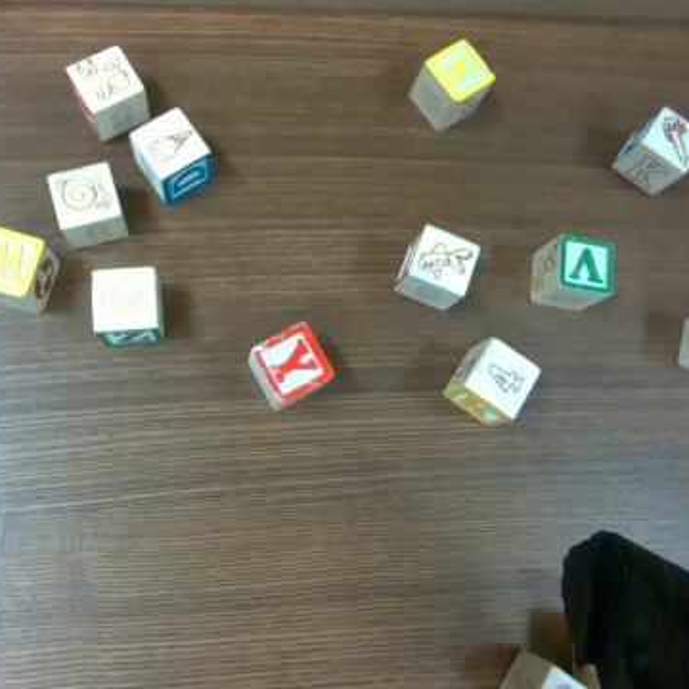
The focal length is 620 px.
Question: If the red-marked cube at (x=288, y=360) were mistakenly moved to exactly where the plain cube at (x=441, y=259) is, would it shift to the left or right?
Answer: right

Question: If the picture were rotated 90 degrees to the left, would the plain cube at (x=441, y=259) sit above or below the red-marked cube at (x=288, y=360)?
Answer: above

